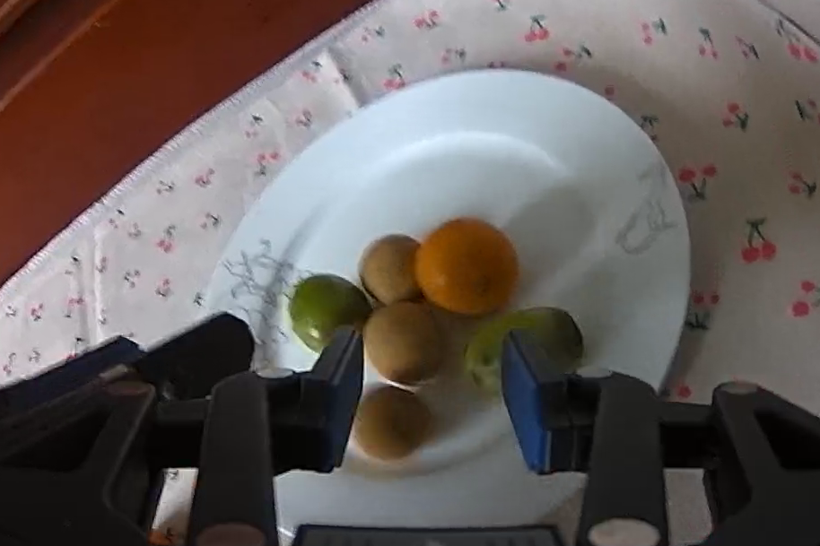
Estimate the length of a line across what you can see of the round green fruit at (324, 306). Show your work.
True span ≈ 3.0 cm
Opposite edges: (291, 326), (358, 287)
Apparent span = √((358 - 291)² + (326 - 287)²) = 78 px
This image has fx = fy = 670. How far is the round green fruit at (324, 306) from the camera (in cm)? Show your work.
Distance from the camera = focal length · true span / apparent span = 670 · 3.0 / 78 = 25.8 cm
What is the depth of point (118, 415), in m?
0.077
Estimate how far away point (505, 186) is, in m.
0.265
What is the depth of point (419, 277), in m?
0.226
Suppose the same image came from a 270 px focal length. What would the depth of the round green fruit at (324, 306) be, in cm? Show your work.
Distance from the camera = focal length · true span / apparent span = 270 · 3.0 / 78 = 10.4 cm
